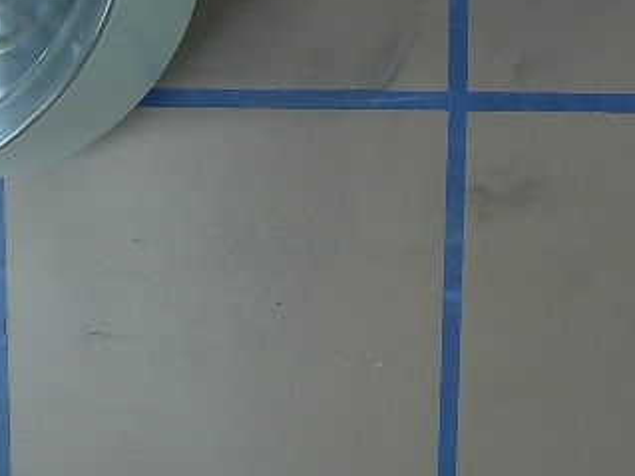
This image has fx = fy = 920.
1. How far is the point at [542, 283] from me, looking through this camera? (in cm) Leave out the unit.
48.1
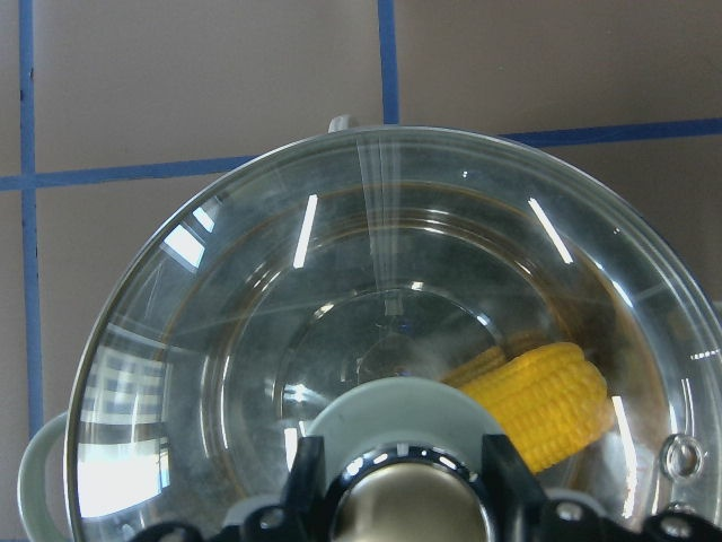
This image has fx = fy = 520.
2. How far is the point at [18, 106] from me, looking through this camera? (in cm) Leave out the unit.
34.6
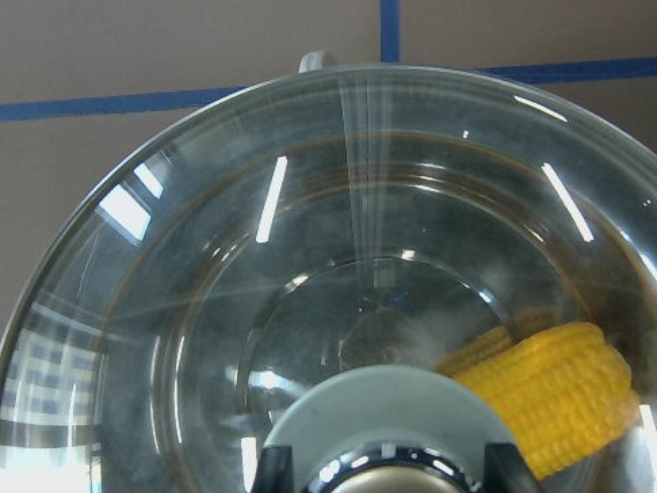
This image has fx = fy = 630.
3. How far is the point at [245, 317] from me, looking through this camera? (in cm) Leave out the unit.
28.4
